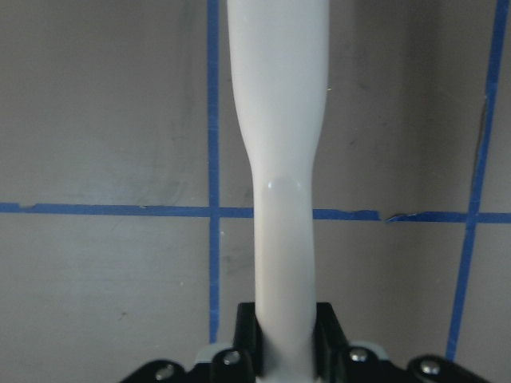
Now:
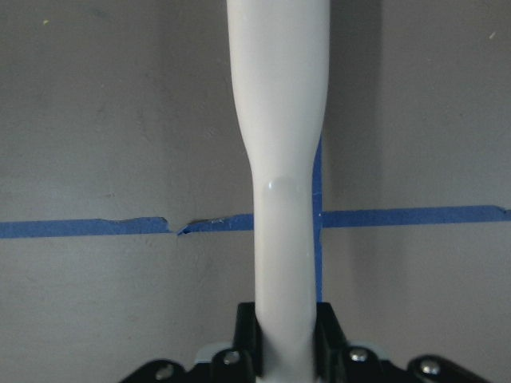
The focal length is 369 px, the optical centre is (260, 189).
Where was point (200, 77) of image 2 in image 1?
[415, 127]
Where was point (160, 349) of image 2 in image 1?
[360, 295]
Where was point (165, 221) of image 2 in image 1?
[375, 212]
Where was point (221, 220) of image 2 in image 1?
[415, 214]
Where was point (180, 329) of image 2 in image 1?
[376, 283]
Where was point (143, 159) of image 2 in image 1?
[371, 174]
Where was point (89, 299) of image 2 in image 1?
[320, 260]
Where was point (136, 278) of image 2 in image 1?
[353, 248]
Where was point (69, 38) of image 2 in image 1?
[339, 100]
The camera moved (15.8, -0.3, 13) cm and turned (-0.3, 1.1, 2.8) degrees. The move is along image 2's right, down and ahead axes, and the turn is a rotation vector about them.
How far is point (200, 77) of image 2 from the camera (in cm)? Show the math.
Same point in image 1: (415, 127)
Lens distortion: small
Without the rotation = (415, 127) rotated by (0.3, -1.1, -2.8) degrees = (404, 118)
Parallax in x = 404 - 200 = 204 px
Pixels from centre = 404 - 260 = 144 px
Depth = (focal length × move right - pixels from centre × move ahead) / parallax = (369 × 15.8 - 144 × 13) / 204 = (5830.2 - 1872) / 204 = 3958.2 / 204 = 19.4 cm
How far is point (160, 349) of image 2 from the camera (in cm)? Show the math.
Same point in image 1: (360, 295)
Lens distortion: small
Without the rotation = (360, 295) rotated by (0.3, -1.1, -2.8) degrees = (357, 288)
Parallax in x = 357 - 160 = 197 px
Pixels from centre = 357 - 260 = 97 px
Depth = (focal length × move right - pixels from centre × move ahead) / parallax = (369 × 15.8 - 97 × 13) / 197 = (5830.2 - 1261) / 197 = 4569.2 / 197 = 23.2 cm
